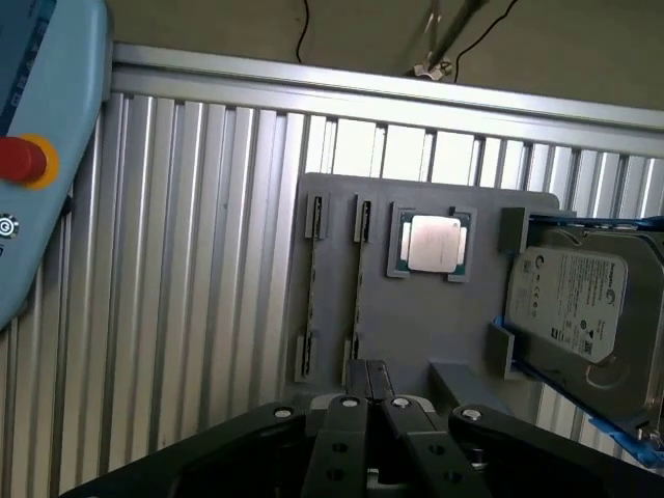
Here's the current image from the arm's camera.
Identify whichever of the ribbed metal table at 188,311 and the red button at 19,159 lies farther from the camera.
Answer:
The ribbed metal table
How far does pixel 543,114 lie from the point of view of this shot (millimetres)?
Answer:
Approximately 326 mm
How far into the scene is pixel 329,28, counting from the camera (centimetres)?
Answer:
Approximately 113.0 cm
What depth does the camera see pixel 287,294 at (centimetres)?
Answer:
Approximately 33.6 cm
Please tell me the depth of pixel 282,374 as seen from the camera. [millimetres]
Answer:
Approximately 339 mm
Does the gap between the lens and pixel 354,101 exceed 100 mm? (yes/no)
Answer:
Yes
